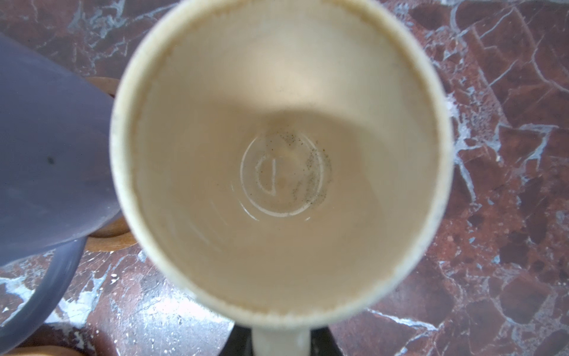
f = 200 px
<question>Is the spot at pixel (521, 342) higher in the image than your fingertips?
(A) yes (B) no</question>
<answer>B</answer>
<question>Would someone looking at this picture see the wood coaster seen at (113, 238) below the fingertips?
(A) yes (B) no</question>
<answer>B</answer>
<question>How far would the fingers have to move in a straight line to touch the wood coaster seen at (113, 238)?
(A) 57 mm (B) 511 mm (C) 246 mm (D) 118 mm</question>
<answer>D</answer>
